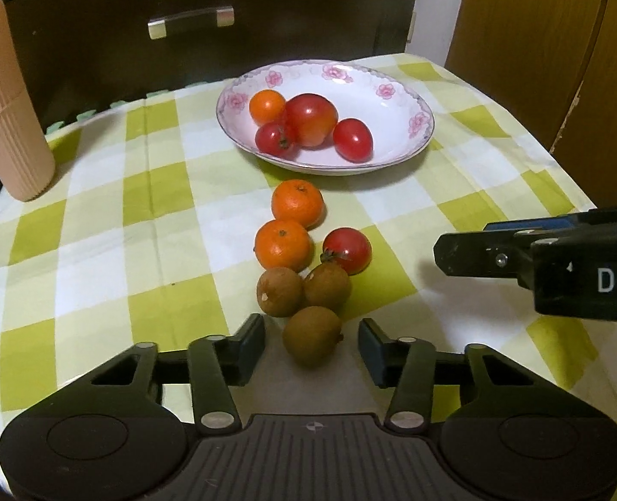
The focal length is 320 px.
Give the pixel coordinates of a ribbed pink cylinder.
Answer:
(7, 102)

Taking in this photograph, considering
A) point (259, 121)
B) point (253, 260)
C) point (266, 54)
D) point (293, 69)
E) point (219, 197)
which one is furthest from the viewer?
point (266, 54)

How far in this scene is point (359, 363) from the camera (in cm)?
16.2

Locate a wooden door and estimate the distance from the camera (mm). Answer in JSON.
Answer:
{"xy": [551, 68], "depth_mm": 493}

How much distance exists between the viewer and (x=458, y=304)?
184 millimetres

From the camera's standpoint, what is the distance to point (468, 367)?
8.2 centimetres

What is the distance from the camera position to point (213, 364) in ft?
0.286

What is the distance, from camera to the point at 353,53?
14.08 inches

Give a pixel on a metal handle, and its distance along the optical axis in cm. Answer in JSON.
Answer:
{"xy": [190, 20], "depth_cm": 25.2}

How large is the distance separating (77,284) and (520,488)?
0.765ft

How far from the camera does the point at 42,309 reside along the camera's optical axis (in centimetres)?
15.6

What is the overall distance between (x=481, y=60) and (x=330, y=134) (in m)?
0.765

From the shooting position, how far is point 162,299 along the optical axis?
0.174m

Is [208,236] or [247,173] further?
[247,173]

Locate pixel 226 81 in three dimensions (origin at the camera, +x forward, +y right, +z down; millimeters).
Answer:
(326, -94, -193)

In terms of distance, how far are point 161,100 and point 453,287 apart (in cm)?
33.3

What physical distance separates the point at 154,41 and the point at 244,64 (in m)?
0.111

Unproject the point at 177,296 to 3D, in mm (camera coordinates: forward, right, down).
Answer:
(176, -76, 27)

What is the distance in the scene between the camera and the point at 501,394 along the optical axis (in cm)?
6.2

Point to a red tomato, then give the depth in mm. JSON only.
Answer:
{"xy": [347, 249], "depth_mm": 180}

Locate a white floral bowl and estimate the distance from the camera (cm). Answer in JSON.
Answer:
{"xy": [401, 89], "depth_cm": 27.9}

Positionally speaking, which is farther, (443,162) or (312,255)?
(443,162)
